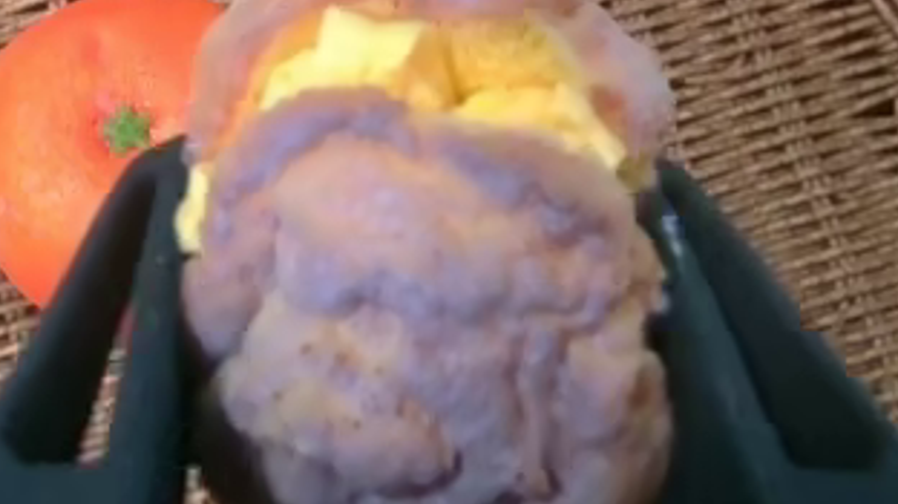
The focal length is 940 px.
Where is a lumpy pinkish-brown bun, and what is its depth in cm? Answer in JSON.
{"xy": [427, 275], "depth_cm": 9.3}
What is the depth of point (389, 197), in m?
0.096
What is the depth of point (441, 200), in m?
0.096
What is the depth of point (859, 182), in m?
0.241
